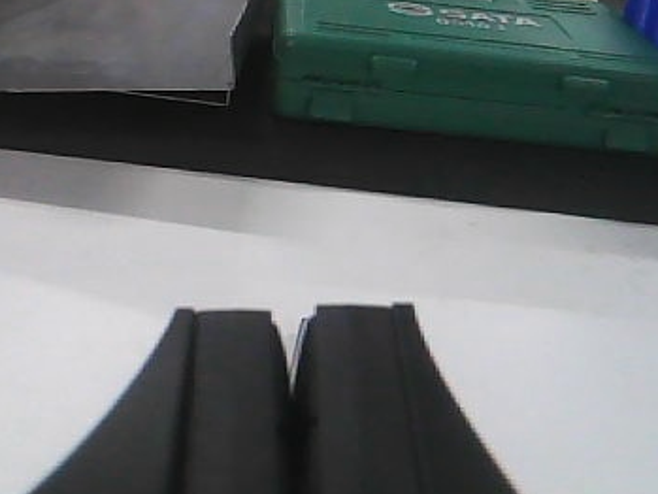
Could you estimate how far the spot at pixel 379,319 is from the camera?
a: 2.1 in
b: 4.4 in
b

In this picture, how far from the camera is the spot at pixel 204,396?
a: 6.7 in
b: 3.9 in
b

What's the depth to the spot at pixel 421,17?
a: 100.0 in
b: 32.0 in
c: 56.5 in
b

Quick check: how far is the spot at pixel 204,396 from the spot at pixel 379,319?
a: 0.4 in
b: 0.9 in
b

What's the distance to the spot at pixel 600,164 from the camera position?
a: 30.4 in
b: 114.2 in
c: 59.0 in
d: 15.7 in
a

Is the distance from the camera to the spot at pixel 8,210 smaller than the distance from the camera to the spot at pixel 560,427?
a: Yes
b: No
b

